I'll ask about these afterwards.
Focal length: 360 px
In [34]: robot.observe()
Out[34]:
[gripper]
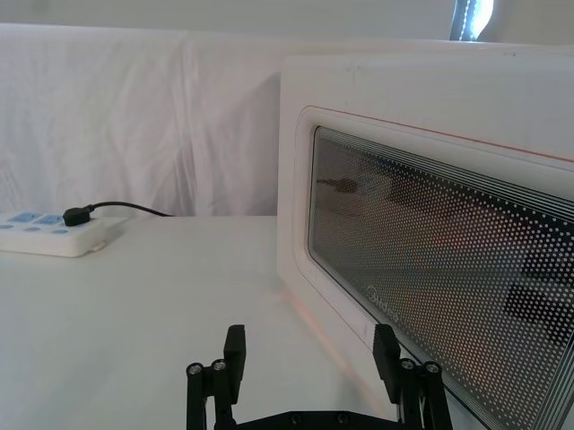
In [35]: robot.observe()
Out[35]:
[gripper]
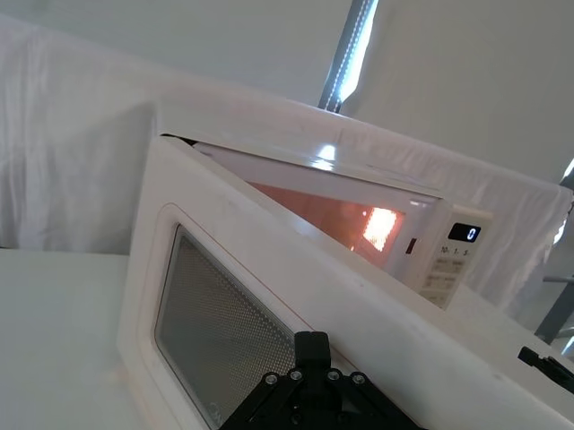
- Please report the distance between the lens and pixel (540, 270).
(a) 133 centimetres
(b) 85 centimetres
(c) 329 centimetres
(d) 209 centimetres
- (a) 133 centimetres
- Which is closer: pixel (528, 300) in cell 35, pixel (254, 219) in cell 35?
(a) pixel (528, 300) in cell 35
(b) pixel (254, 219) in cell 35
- (b) pixel (254, 219) in cell 35
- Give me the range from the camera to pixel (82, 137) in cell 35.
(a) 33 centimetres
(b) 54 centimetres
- (b) 54 centimetres
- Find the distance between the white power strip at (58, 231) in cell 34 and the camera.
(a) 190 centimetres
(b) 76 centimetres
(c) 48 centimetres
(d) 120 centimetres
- (c) 48 centimetres
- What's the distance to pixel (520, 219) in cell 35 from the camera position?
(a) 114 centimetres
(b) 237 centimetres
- (a) 114 centimetres
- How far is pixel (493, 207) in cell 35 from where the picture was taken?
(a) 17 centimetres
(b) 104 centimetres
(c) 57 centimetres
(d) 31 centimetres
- (b) 104 centimetres
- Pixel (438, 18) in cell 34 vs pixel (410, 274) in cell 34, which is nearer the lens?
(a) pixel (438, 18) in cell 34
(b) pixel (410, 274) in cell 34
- (b) pixel (410, 274) in cell 34
